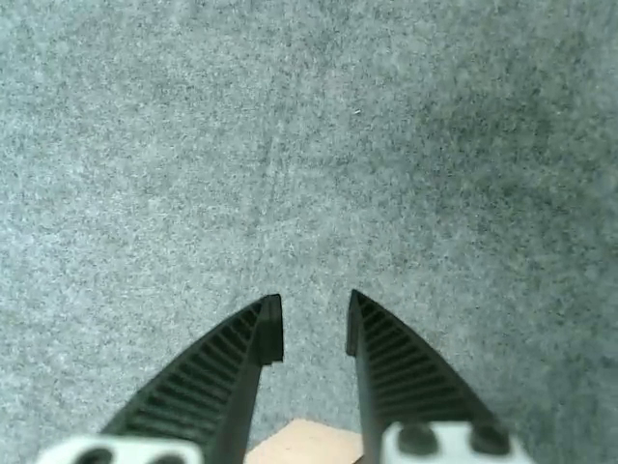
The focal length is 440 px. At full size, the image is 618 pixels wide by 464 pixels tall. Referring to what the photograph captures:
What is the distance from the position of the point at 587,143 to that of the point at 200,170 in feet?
0.620

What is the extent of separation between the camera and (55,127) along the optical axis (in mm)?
210

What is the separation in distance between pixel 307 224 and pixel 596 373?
17.6 cm

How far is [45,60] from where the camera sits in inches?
8.03

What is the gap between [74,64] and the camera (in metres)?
0.205

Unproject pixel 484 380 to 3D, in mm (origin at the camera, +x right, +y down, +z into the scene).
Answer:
(96, 80, 231)

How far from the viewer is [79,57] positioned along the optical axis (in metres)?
0.204

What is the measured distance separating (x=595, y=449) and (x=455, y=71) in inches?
8.54

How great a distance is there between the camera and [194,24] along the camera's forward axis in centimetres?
20.2

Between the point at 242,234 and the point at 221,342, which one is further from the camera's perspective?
the point at 242,234

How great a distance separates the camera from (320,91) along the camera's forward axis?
8.27 inches

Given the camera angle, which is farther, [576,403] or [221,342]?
[576,403]

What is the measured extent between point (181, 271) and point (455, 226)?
0.140m

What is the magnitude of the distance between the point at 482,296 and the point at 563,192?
65 mm

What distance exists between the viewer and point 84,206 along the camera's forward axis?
213mm

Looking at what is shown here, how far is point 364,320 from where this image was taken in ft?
0.376

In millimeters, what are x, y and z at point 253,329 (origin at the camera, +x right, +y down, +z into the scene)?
(-12, 26, 113)

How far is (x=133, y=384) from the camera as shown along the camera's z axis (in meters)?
0.221

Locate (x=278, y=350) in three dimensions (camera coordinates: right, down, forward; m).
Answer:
(-0.006, 0.035, 0.124)

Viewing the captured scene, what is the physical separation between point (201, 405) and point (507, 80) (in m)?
0.199

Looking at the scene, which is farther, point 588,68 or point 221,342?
point 588,68
